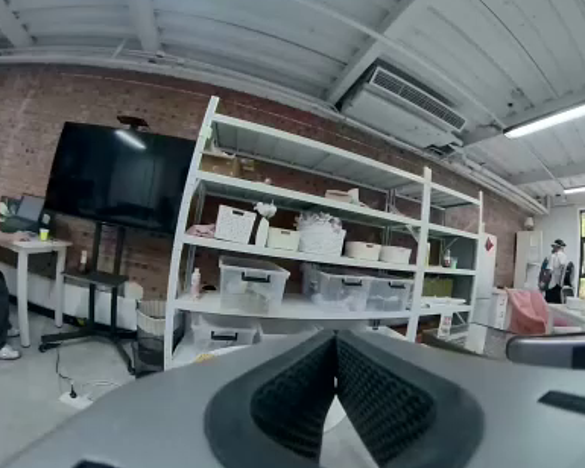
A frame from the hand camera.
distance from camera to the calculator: No calculator in this image
